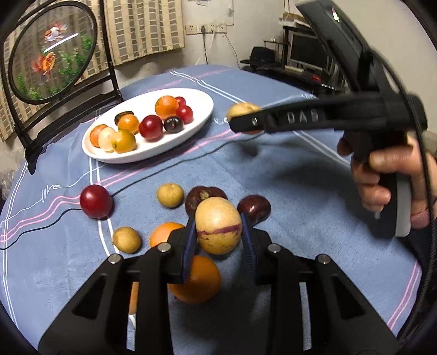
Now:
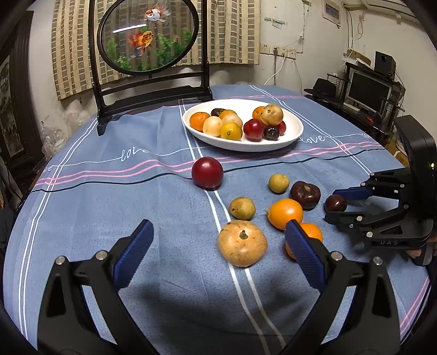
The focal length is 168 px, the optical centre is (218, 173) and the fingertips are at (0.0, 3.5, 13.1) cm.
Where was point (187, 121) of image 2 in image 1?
[86, 141]
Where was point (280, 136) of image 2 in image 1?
[185, 125]
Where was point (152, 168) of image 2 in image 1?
[58, 206]
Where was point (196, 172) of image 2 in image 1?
[82, 205]
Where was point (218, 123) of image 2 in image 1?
[108, 136]
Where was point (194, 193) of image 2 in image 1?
[88, 228]
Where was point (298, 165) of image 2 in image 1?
[205, 160]
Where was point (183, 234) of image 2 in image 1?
[84, 274]
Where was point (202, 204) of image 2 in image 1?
[95, 239]
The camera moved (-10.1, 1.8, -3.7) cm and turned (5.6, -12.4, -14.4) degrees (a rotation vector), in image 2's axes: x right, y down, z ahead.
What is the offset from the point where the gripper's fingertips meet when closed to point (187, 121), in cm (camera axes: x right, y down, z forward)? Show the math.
Same point in image 1: (86, 141)
Lens distortion: too large to triangulate
Depth ~ 31.7 cm
Right of the camera ~ -6.1 cm
Down from the camera ~ -10.1 cm
From the fingertips = (right, down, depth) - fingertips = (-6.1, -10.1, 31.7) - (0.0, 3.5, 13.1) = (-6.1, -13.6, 18.6) cm
Would the fingertips close on that exact spot? no
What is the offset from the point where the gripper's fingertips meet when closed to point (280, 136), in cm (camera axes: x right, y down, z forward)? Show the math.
Same point in image 1: (185, 125)
Lens distortion: too large to triangulate
Depth ~ 32.4 cm
Right of the camera ~ 12.7 cm
Down from the camera ~ -7.6 cm
From the fingertips = (right, down, depth) - fingertips = (12.7, -7.6, 32.4) - (0.0, 3.5, 13.1) = (12.7, -11.1, 19.3) cm
Would the fingertips close on that exact spot? no
